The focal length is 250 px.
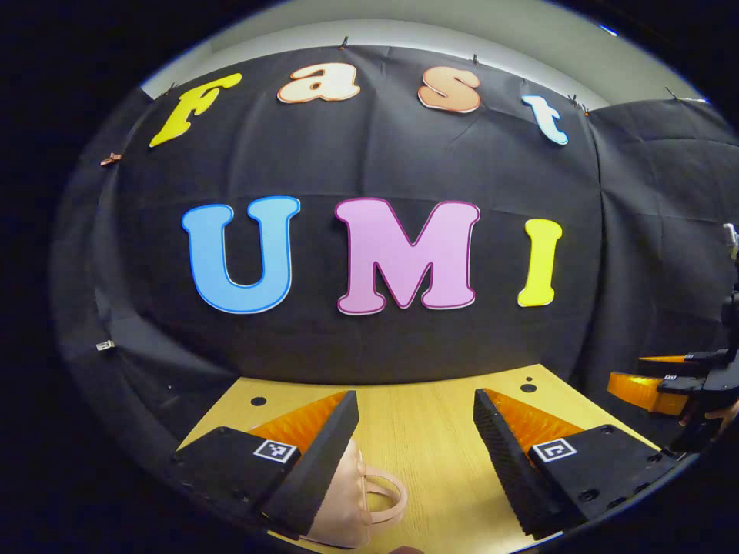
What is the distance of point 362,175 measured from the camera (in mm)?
544

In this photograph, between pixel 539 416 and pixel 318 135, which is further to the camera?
pixel 318 135

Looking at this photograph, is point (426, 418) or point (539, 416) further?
point (426, 418)

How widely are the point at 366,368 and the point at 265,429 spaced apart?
0.601 m

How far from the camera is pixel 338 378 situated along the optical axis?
0.657m

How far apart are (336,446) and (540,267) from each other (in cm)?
73.3

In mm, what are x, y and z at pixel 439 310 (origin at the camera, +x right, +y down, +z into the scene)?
(178, 98, 615)

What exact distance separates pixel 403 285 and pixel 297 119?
572 millimetres

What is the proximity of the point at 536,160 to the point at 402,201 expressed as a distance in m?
0.446

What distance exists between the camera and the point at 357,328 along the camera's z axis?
615 mm

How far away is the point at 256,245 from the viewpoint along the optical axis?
1.797ft

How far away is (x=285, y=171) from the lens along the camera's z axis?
52.8 cm

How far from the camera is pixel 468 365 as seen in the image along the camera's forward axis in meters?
0.656

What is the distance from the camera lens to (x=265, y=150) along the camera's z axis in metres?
0.514

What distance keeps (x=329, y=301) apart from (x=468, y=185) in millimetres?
477

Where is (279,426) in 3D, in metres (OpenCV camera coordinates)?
(-0.048, 0.078, 0.092)

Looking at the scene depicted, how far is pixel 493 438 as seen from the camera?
0.082 meters

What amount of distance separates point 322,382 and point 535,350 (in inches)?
27.45

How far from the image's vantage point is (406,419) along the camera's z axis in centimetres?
54.4

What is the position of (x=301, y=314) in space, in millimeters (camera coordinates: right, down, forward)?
(-171, 102, 595)
